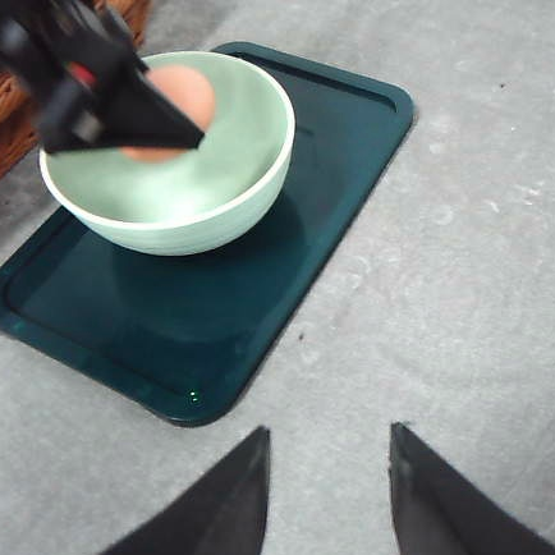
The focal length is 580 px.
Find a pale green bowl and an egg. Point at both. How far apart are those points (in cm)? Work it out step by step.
Pale green bowl: pixel (191, 203), depth ~ 35.0 cm
Egg: pixel (182, 83), depth ~ 31.1 cm
Difference in the image plane ~ 5.8 cm
Depth difference = 35.0 - 31.1 = 3.9 cm
Distance = sqrt(difference in the image plane**2 + depth difference**2) = sqrt(5.8**2 + 3.9**2) = 7.0 cm
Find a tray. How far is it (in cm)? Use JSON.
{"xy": [177, 333], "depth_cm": 31.0}
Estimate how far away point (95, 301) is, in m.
0.323
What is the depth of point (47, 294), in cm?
32.7
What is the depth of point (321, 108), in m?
0.397
